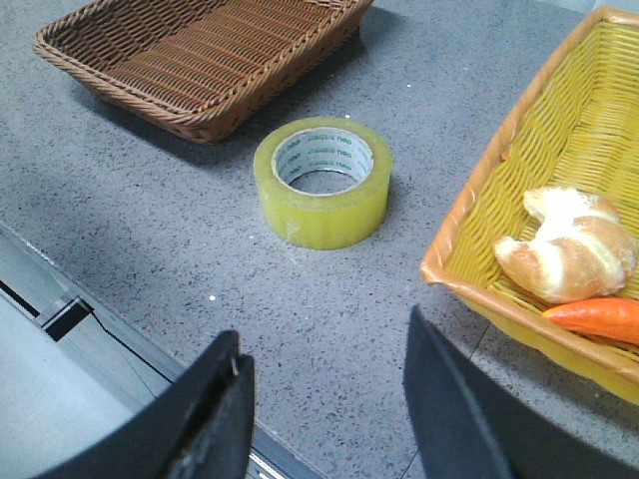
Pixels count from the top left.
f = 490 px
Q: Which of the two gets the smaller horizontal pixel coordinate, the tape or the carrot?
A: the tape
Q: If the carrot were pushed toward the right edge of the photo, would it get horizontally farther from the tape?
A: yes
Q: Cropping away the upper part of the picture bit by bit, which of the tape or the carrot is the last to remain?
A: the carrot
